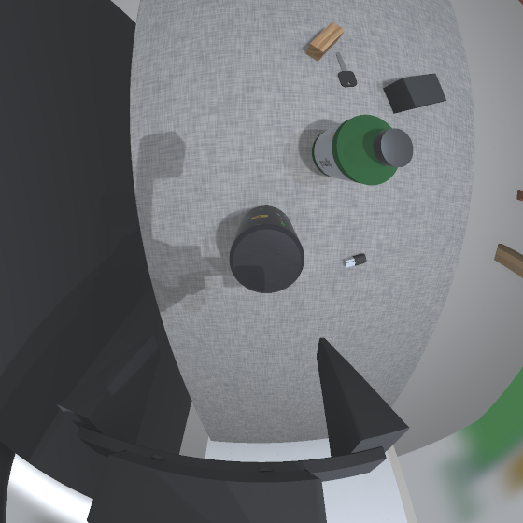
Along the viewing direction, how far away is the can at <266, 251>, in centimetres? 21.8 centimeters
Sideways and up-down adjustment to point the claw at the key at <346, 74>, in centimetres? 12.9 centimeters right, 23.4 centimeters up
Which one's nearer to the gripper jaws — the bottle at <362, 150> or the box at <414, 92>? the bottle
